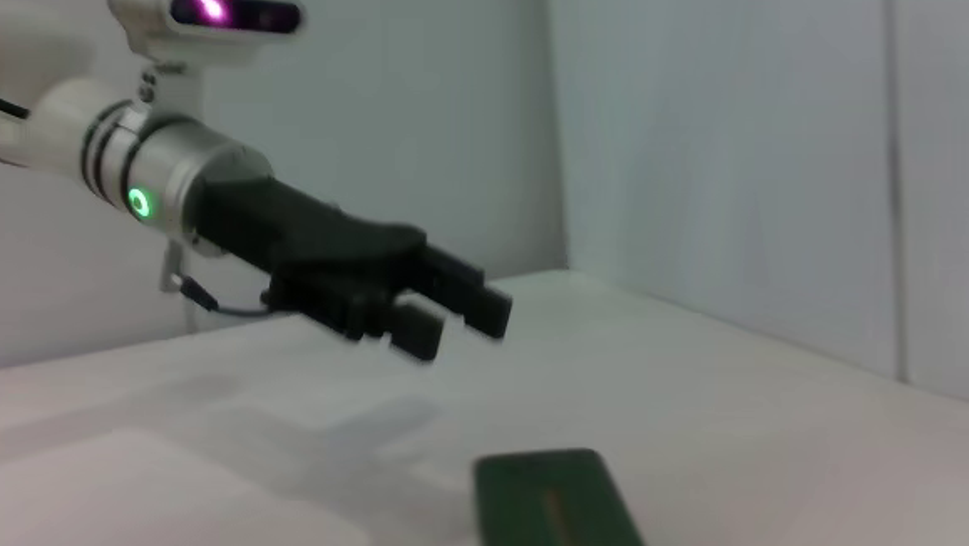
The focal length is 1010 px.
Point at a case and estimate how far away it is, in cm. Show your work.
Location: (559, 513)
Endpoints: (476, 501), (623, 501)
Apparent size = 623 − 476 = 147 px
Real size ≈ 7.0 cm
Distance = focal length × real size / apparent size = 1010 × 7.0 / 147 = 48.1 cm
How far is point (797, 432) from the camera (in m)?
0.61
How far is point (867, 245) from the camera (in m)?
0.68
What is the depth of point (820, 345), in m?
0.74
